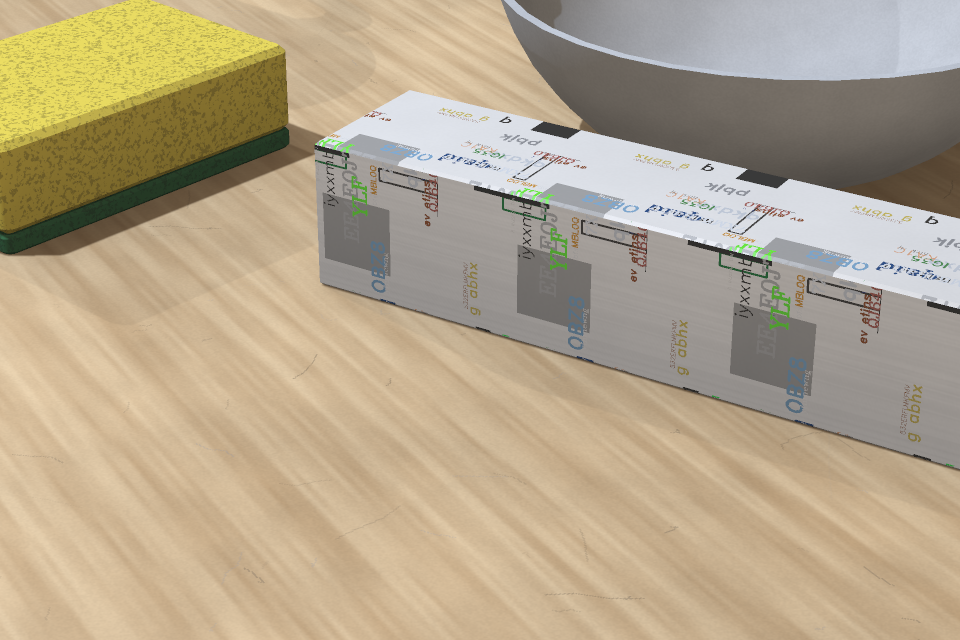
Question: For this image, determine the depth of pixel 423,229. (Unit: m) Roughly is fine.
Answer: 0.56 m

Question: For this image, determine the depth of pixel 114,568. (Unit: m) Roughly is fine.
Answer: 0.46 m

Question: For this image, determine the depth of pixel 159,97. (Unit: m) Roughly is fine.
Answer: 0.62 m

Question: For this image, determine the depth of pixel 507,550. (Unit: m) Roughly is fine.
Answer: 0.47 m

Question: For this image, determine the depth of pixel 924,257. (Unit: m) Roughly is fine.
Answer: 0.50 m

